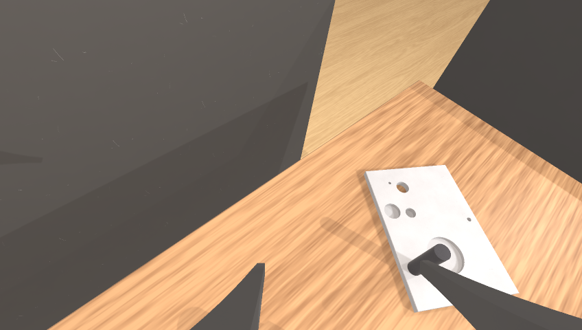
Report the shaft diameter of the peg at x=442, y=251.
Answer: 0.019 metres.
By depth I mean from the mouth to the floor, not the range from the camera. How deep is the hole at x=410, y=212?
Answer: 0.008 metres.
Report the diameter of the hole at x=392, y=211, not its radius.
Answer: 0.025 metres.
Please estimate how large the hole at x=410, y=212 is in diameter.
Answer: 0.016 metres.
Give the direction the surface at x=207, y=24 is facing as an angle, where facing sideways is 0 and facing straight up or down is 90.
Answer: 0 deg.
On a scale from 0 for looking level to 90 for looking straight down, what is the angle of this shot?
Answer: 54 deg.
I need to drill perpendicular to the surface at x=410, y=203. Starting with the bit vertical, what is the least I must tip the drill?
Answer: 0 deg.
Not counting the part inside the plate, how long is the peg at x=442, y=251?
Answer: 0.069 metres.
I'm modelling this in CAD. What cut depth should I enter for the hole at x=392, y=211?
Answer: 0.006 metres.
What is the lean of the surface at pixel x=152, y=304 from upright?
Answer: 90 deg.
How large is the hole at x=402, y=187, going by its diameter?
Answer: 0.020 metres.
